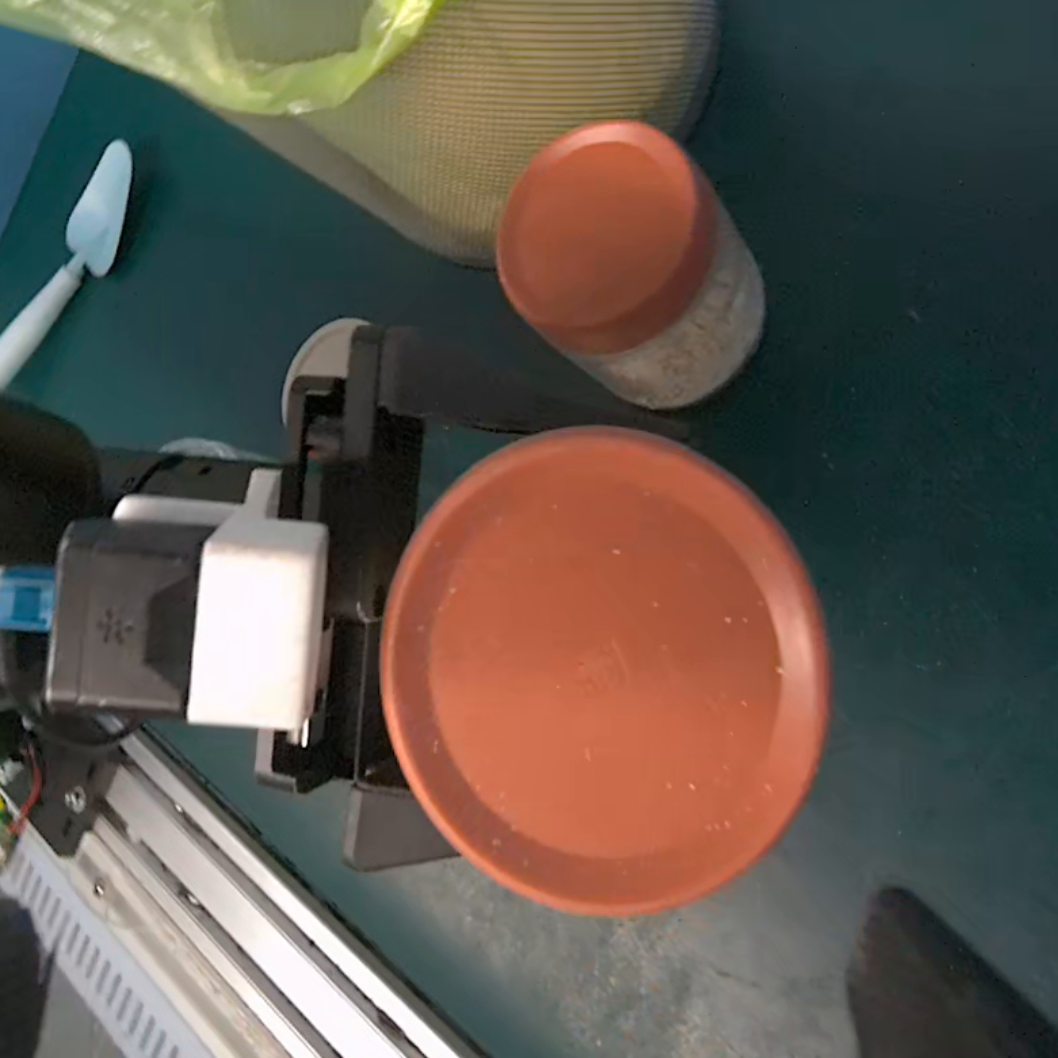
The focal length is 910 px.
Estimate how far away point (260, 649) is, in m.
0.16
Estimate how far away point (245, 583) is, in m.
0.16
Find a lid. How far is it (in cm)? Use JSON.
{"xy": [606, 637], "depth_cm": 15.9}
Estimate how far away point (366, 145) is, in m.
0.37
